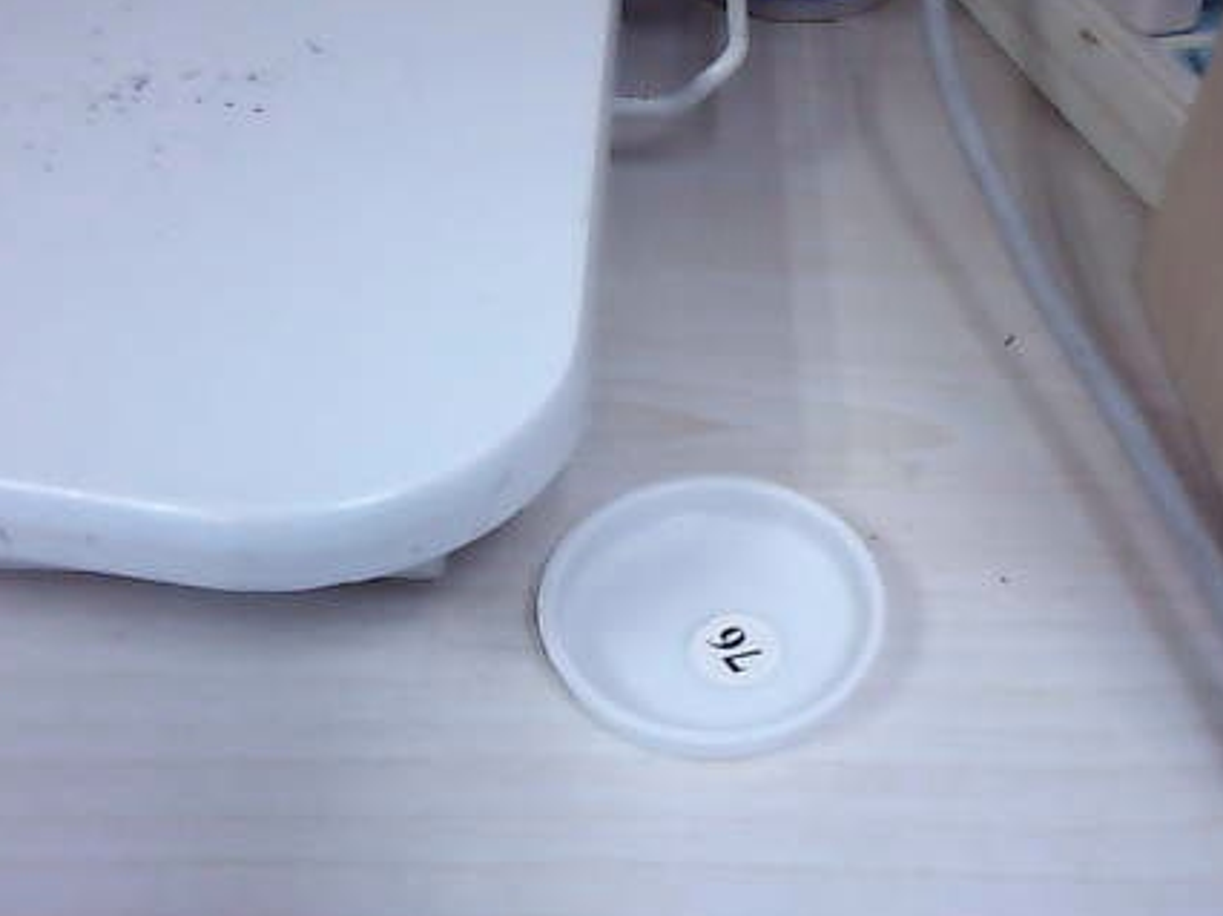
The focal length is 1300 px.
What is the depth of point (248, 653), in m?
0.255
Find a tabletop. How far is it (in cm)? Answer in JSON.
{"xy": [165, 193], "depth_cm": 25.7}
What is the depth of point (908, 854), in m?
0.238
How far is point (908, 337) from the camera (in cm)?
33.6
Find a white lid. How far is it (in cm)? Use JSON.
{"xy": [713, 610], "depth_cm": 27.0}
